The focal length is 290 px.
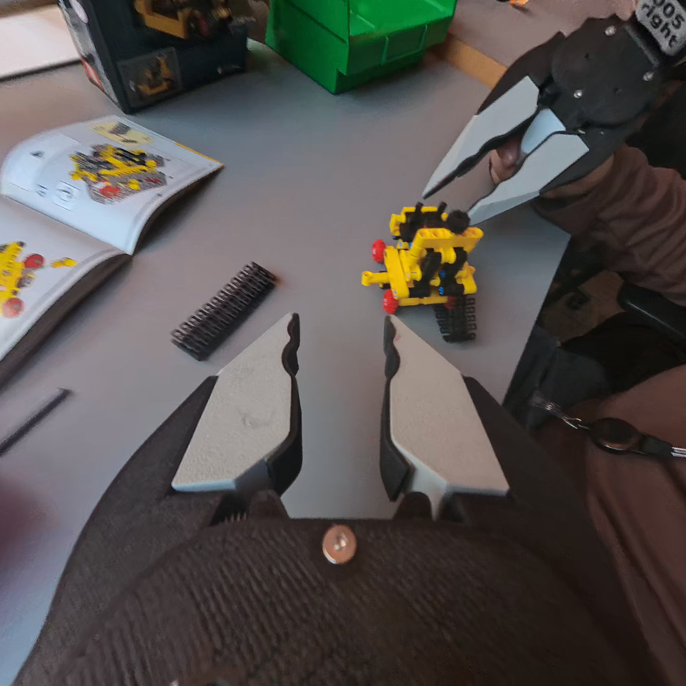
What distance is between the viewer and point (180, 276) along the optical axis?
0.667ft

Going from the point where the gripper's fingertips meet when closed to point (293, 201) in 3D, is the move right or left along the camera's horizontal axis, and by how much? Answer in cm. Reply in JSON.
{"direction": "left", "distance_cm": 4.3}

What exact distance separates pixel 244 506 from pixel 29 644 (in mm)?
151

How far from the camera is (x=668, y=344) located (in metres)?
0.645

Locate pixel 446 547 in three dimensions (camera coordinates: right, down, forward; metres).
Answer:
(0.018, 0.035, 0.049)

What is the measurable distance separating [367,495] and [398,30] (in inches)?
17.94

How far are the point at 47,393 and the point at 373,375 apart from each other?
189mm

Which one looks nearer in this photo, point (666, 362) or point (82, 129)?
point (82, 129)

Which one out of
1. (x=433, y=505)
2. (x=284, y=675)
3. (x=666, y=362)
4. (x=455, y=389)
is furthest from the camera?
(x=666, y=362)

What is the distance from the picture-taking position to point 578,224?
29.9 cm

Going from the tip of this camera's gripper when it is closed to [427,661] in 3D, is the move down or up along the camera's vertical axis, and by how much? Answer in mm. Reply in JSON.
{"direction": "down", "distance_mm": 57}

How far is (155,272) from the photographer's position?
20.1 centimetres

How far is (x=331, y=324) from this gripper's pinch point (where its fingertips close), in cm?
5.9

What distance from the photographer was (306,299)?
215mm

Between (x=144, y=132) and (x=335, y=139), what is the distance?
17.4 centimetres

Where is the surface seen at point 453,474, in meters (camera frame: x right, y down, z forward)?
(0.025, 0.030, 0.065)

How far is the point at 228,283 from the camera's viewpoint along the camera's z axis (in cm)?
19.6

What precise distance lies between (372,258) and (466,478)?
206mm

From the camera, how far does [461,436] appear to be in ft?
0.241

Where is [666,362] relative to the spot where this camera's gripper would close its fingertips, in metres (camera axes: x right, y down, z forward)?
(0.716, 0.059, 0.484)

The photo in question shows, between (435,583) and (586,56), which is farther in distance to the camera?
(586,56)

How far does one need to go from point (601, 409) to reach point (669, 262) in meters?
0.173

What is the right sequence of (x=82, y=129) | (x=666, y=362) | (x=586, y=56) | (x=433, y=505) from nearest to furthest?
(x=433, y=505), (x=586, y=56), (x=82, y=129), (x=666, y=362)

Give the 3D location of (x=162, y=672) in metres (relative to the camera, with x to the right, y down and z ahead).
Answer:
(-0.024, 0.043, 0.038)

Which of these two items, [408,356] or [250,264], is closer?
[408,356]

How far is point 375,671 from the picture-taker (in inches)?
1.48

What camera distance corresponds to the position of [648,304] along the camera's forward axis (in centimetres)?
36.3
